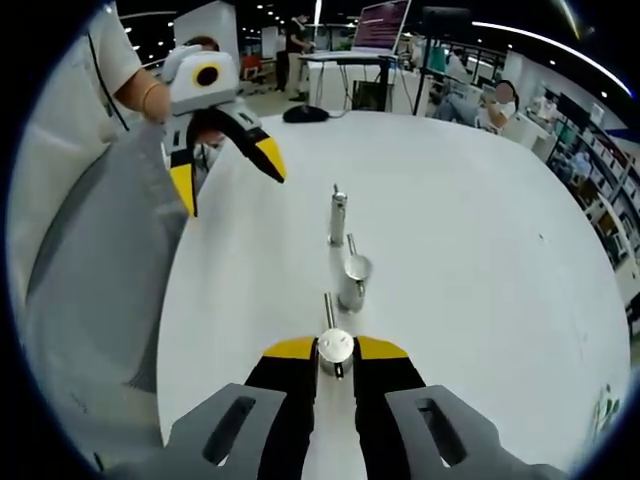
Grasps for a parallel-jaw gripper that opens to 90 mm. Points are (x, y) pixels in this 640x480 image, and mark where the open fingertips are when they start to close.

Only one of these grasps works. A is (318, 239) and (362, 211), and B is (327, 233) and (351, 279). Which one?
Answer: A

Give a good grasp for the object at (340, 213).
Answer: [[322, 227], [353, 215]]

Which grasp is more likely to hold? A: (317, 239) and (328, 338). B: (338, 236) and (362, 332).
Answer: B

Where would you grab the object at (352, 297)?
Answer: [[333, 248], [372, 314]]

